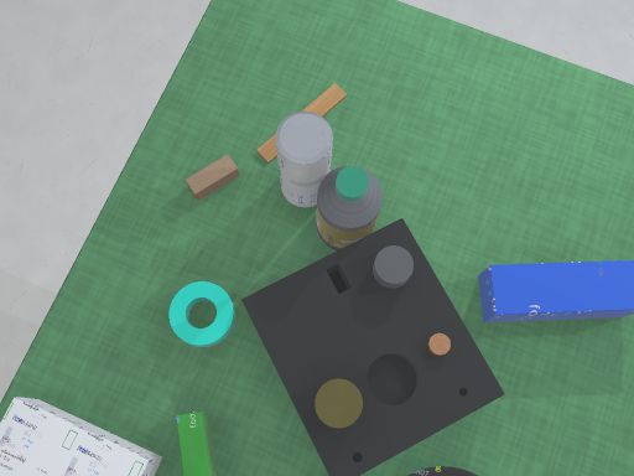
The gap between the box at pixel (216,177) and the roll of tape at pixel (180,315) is 94 millimeters.
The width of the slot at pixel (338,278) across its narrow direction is 14 millimeters.
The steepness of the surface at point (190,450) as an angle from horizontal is 0°.
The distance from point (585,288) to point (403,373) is 204 millimeters.
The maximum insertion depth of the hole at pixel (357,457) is 6 millimeters.
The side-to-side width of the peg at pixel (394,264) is 36 millimeters.
